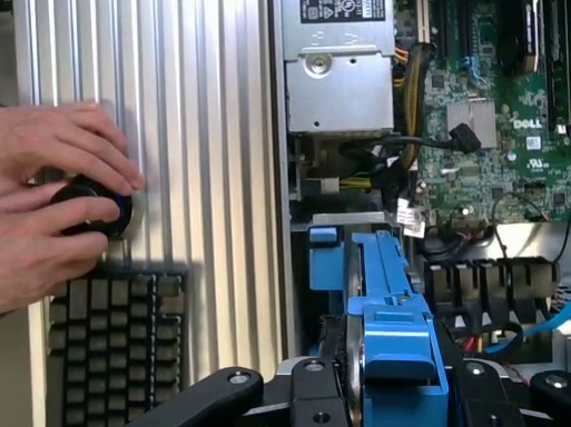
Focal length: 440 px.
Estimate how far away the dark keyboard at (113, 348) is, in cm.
40.4
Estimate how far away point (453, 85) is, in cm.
41.0
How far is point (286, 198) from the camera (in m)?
0.258
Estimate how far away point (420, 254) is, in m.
0.415
